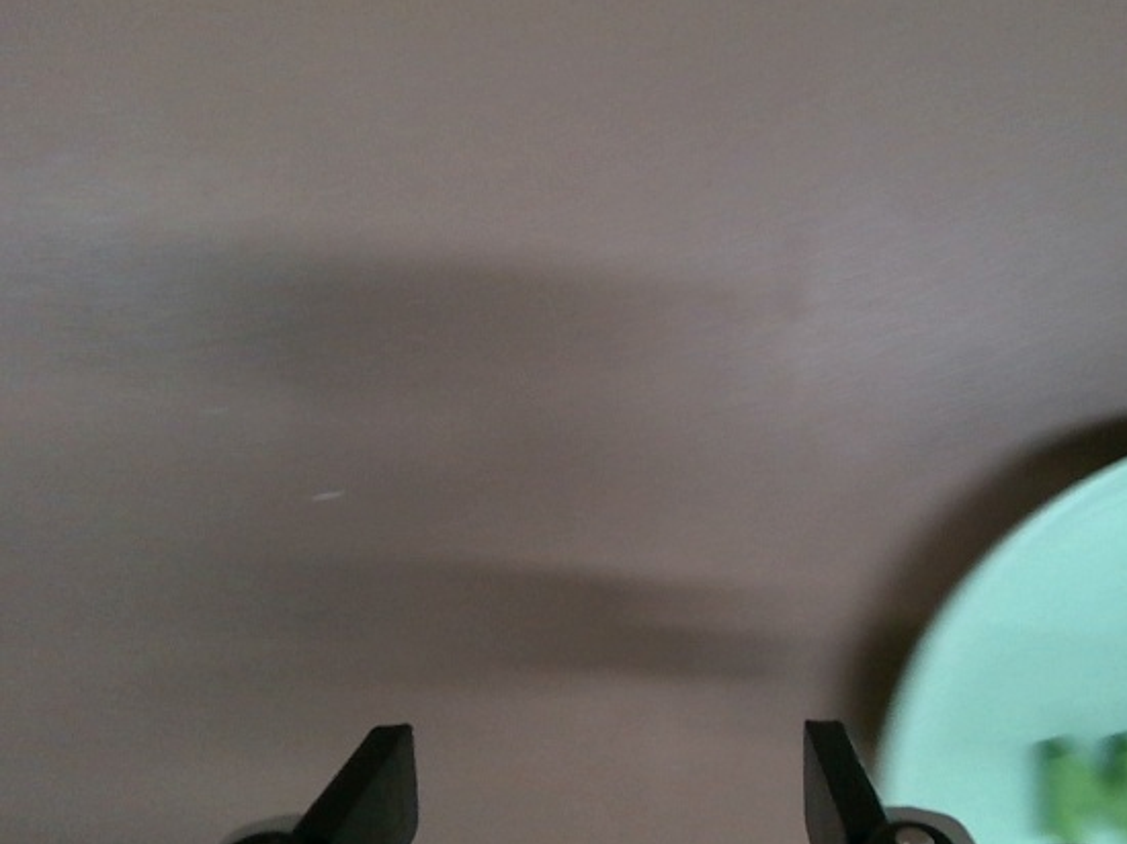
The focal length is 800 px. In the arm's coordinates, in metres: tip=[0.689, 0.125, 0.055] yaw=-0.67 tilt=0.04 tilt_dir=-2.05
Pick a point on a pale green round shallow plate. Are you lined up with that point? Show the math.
Pale green round shallow plate: at (1080, 629)
Going straight down, the gripper lands at: (618, 641)
Gap right in the image ≈ 0.130 m
Gap up in the image ≈ 0.002 m
Image right, in the arm's axes = (cos(yaw), sin(yaw)) = (cos(-0.67), sin(-0.67)) = (0.784, -0.621)
Image up, in the arm's axes = (-sin(yaw), cos(yaw)) = (0.621, 0.784)
Move = gap right * image right + gap up * image up = 0.130 * (0.784, -0.621) + 0.002 * (0.621, 0.784) = (0.103, -0.079) m
Target = tip + move = (0.689, 0.125) + (0.103, -0.079) = (0.792, 0.046) m
Distance to move = sqrt(0.103^2 + (-0.079)^2) = 0.130 m
Lined up (within 0.02 m)? 0.130 >= 0.02, so no
